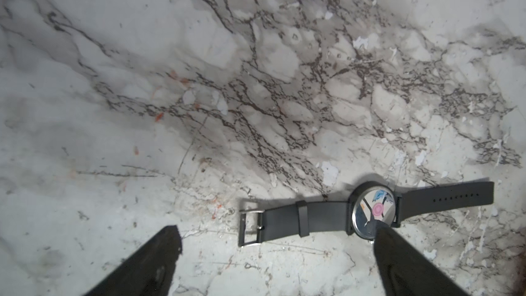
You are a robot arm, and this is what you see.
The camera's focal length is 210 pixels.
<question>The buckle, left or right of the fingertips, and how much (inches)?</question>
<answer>left 0.5 inches</answer>
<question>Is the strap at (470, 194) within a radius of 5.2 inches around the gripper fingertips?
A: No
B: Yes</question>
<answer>A</answer>
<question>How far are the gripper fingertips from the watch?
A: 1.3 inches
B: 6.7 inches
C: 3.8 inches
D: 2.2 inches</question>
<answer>C</answer>
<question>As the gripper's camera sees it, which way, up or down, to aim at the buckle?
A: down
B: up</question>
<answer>A</answer>
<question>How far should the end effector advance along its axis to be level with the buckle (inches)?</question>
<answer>1.0 inches</answer>
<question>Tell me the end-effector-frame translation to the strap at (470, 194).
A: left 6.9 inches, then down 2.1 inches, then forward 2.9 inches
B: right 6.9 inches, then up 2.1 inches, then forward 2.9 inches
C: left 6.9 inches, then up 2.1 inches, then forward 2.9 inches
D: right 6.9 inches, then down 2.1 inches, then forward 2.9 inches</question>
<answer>D</answer>
